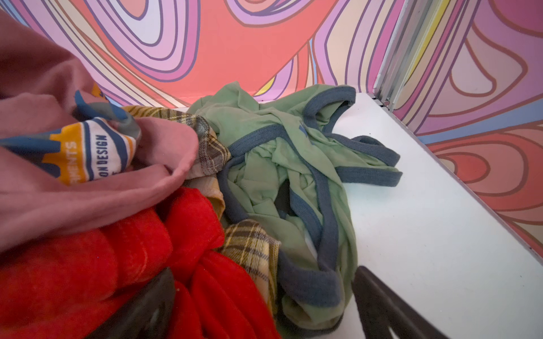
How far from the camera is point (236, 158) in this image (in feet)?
0.72

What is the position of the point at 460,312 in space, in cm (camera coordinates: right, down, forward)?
(15.0, 10.1, 14.2)

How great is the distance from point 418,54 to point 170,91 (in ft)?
1.55

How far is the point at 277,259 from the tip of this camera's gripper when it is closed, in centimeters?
5.2

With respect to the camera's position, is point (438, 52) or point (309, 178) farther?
point (438, 52)

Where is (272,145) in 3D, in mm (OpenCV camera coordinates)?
(14, -26, 226)

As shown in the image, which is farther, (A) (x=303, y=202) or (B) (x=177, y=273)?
(A) (x=303, y=202)

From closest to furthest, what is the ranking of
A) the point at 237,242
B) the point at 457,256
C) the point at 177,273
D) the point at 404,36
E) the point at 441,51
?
1. the point at 177,273
2. the point at 237,242
3. the point at 457,256
4. the point at 441,51
5. the point at 404,36

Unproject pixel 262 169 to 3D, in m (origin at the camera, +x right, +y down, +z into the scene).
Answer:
(0.001, 0.000, 0.212)

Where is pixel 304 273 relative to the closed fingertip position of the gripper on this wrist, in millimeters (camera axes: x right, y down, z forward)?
(28, 10, 22)

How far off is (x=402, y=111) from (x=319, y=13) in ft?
0.80

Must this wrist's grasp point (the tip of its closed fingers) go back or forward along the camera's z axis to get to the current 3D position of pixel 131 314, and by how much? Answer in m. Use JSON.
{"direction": "back", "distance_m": 0.029}

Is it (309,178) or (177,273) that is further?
(309,178)

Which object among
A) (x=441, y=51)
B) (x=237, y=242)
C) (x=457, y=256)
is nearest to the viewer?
(x=237, y=242)

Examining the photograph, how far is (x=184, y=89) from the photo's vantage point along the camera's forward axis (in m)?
0.39

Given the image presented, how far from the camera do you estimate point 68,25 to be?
12.37 inches

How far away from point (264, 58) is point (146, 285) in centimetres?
37.9

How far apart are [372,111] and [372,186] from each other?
176 mm

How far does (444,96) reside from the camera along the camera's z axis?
0.30 meters

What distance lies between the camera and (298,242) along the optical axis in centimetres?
16.5

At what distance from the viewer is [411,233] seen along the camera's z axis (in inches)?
7.25

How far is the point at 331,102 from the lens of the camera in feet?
0.81

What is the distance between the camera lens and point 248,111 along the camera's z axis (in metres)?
0.27

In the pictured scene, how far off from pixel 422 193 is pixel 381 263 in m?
0.10

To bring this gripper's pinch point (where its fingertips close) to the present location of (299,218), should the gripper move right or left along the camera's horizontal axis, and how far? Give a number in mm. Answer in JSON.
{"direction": "right", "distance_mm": 38}

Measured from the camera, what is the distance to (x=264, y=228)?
0.17 meters

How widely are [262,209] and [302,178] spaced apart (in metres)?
0.06
